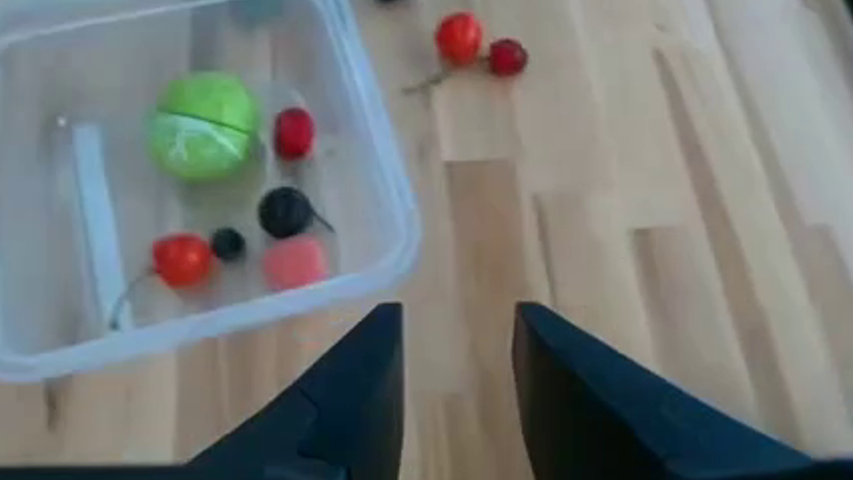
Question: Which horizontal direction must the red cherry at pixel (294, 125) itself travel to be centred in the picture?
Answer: right

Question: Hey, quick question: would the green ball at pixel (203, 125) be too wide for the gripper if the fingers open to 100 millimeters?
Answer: no

